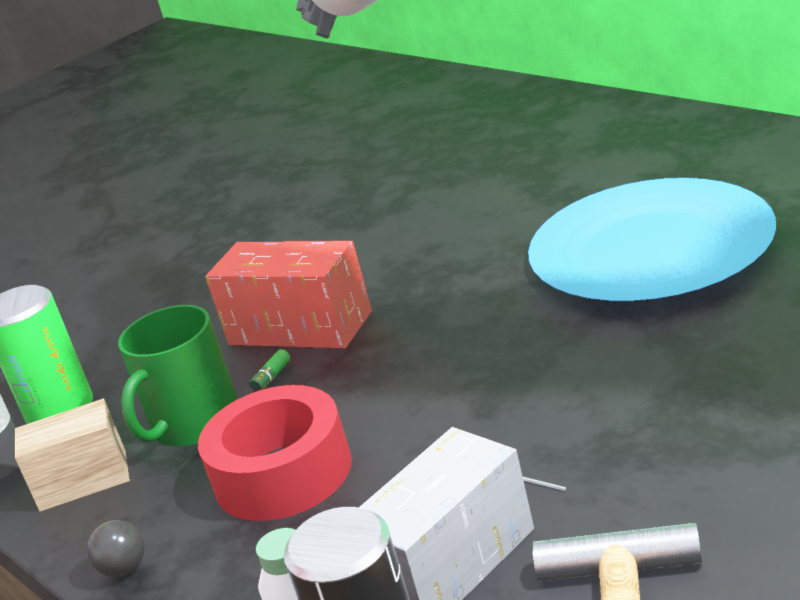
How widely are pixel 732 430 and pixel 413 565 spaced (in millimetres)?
289

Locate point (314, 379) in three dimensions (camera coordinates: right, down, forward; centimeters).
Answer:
(-7.7, 7.2, 119.8)

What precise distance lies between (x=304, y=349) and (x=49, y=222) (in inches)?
21.82

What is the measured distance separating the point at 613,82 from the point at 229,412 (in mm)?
750

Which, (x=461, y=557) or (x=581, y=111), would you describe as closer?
(x=461, y=557)

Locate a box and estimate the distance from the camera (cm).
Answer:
[454,514], 88.5 cm

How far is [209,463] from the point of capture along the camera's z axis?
1035 mm

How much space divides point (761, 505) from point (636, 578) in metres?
0.12

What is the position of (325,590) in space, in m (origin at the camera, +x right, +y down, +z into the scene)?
(-0.044, 0.171, 0.782)

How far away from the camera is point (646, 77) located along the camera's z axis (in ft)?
5.16

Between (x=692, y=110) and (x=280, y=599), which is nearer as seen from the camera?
(x=280, y=599)

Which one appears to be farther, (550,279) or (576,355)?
(550,279)

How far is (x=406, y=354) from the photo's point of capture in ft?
3.94

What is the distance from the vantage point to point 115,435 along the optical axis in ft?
3.72

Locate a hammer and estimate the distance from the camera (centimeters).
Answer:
[617, 557], 87.5 centimeters

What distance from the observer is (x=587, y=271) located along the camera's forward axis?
1243 mm

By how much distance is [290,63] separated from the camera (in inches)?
77.65

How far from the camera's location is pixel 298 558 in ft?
2.61

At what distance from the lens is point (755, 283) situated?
3.838ft
